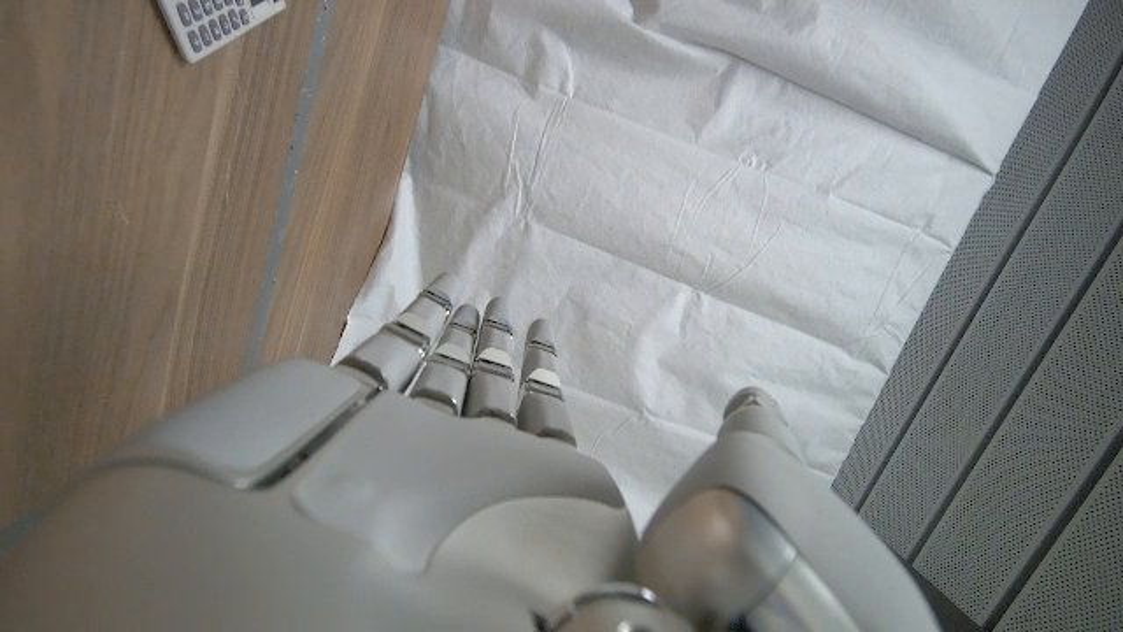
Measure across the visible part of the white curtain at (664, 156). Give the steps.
Actual size ≈ 85.3 cm
Edge pixels: (443, 40), (929, 296)
Size in pixels = √((929 − 443)² + (296 − 40)²) = 549 px
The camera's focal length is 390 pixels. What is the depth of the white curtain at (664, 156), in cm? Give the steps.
Distance = focal length × actual size ÷ size in pixels = 390 × 85.3 ÷ 549 = 60.6 cm
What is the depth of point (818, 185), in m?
0.610
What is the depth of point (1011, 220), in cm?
120.0
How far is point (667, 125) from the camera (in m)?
0.576
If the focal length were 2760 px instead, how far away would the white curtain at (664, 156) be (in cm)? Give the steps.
Distance = focal length × actual size ÷ size in pixels = 2760 × 85.3 ÷ 549 = 428.8 cm
